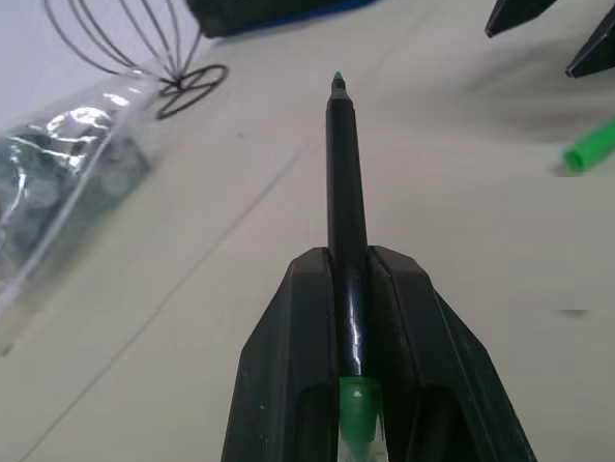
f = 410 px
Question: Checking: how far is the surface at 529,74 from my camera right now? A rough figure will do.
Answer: 24 cm

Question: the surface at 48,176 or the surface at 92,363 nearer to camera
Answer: the surface at 92,363

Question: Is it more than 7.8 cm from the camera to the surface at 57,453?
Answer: yes

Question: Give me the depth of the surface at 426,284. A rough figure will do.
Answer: 7 cm

